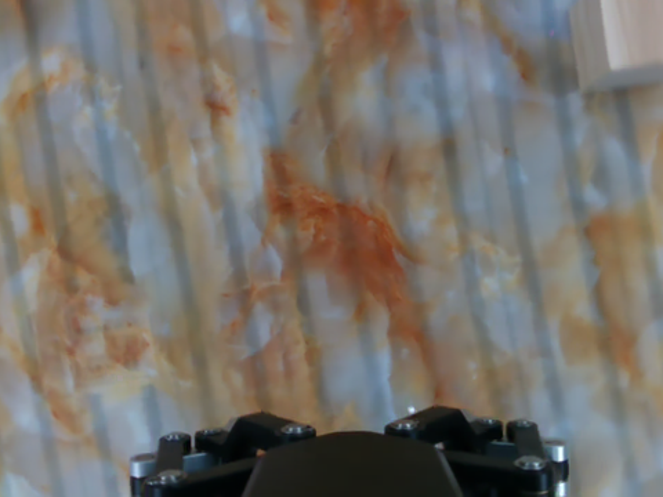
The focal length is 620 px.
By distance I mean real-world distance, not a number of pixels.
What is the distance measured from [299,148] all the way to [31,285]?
21.6 cm

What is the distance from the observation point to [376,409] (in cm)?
43.6

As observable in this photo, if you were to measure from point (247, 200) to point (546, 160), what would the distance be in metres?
0.210

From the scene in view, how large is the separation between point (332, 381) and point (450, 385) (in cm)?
8.3

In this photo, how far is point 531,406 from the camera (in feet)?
1.399

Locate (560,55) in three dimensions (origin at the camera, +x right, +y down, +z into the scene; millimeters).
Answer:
(157, -132, 427)

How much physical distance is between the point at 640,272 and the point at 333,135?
0.758ft

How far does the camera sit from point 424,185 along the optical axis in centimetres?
43.4

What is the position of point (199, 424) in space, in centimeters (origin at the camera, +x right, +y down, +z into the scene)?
(-9.4, 12.6, 44.8)

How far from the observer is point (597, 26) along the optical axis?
37.6 cm

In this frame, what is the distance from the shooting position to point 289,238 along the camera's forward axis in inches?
17.38

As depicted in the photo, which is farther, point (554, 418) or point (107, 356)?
point (107, 356)

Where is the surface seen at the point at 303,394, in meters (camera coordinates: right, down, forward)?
(-0.020, 0.103, 0.441)

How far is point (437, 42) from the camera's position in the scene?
43.3 centimetres

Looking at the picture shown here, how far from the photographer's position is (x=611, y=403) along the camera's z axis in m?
0.422

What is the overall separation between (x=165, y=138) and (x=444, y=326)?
237mm

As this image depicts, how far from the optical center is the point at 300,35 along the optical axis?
44.0 cm

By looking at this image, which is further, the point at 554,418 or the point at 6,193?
the point at 6,193

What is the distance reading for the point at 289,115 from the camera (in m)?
0.441

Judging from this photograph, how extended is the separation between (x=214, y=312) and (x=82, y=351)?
100mm

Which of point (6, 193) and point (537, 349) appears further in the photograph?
point (6, 193)
